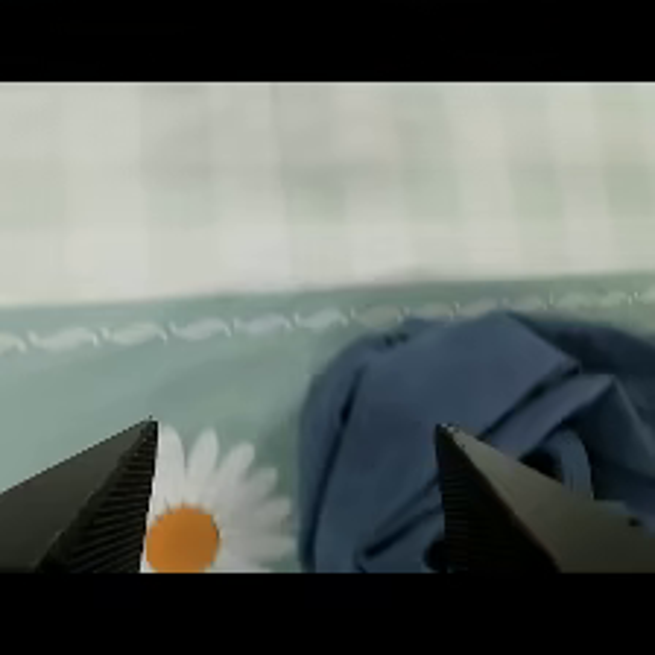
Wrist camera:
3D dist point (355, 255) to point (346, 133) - 76 mm.
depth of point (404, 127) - 436 mm.
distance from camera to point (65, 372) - 347 mm.
